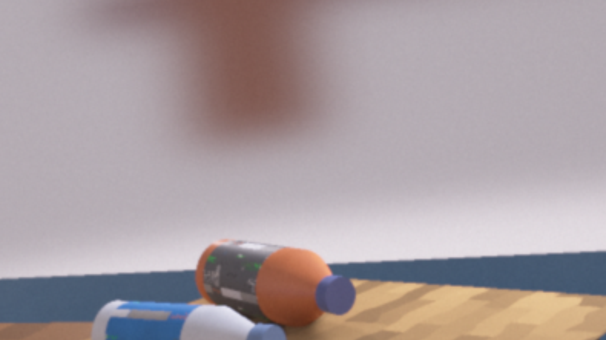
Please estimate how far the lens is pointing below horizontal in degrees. 5
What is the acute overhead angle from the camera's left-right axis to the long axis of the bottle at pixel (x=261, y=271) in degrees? 54
